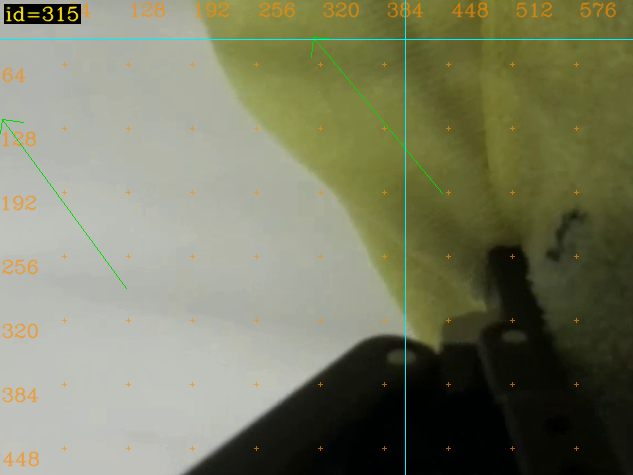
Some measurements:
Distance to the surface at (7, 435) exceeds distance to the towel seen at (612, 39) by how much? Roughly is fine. around 8 cm
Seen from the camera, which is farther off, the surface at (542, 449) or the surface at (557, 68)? the surface at (557, 68)
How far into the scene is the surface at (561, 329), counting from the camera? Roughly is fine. around 14 cm
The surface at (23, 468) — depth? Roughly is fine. around 22 cm
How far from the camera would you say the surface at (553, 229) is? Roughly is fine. around 14 cm
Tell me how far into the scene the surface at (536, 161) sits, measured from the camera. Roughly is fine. around 14 cm
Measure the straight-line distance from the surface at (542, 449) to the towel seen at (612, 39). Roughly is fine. around 8 cm
